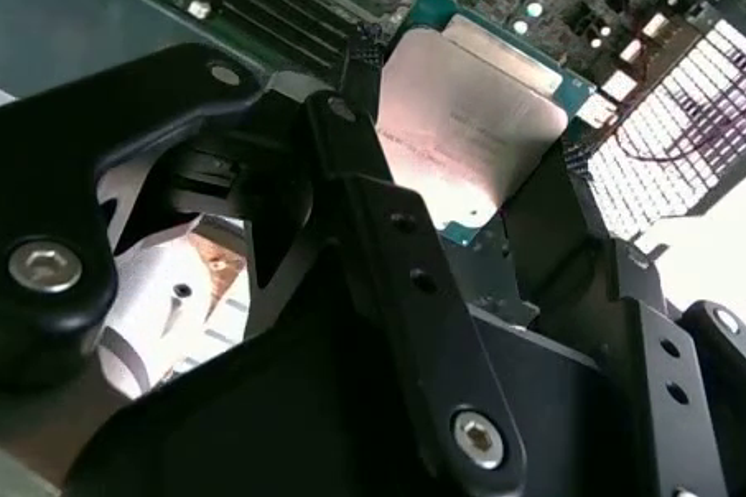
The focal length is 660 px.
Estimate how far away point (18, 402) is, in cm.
6.0
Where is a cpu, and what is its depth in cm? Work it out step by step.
Pixel: (468, 119)
Edge pixels: (387, 60), (528, 174)
Span in pixels = √((528 - 387)² + (174 - 60)²) = 181 px
True span ≈ 4.2 cm
Depth = focal length × true span / span in pixels = 660 × 4.2 / 181 = 15.3 cm
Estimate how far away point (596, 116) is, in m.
0.37
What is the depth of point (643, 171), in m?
0.32
